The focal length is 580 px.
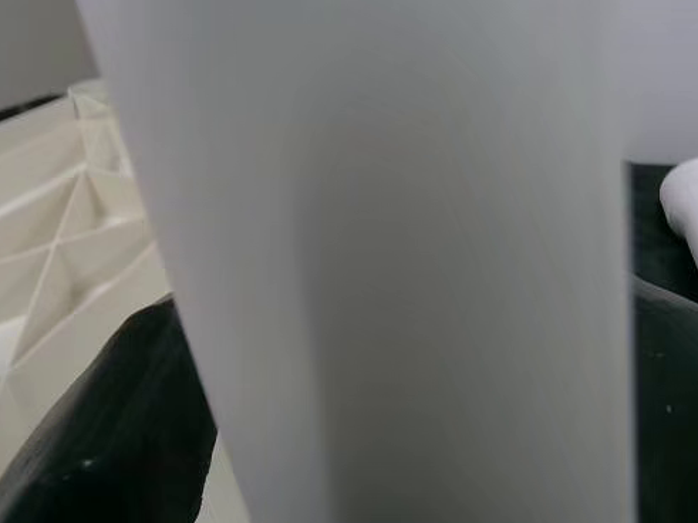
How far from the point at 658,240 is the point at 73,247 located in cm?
32.0

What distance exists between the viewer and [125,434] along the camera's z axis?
0.062m

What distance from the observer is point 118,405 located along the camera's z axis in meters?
0.064

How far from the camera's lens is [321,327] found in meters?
0.064

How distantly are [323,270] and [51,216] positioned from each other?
0.326 meters

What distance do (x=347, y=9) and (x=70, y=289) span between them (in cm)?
25.7

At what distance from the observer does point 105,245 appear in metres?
0.305

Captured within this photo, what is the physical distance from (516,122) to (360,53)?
0.018 meters

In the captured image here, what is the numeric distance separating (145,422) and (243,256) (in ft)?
0.069

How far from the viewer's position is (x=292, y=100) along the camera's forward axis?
0.186 feet

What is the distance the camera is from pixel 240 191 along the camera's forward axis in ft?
0.202

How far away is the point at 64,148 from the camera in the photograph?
42.5cm

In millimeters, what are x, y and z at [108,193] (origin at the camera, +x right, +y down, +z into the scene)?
(-149, -42, 356)

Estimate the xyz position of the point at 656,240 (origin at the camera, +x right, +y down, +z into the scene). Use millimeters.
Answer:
(175, -12, 327)

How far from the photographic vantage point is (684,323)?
71mm

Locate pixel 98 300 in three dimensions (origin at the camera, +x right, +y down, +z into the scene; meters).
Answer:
(-0.113, 0.018, 0.262)

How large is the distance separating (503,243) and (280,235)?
24mm

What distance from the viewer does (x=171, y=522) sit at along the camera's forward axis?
65 millimetres
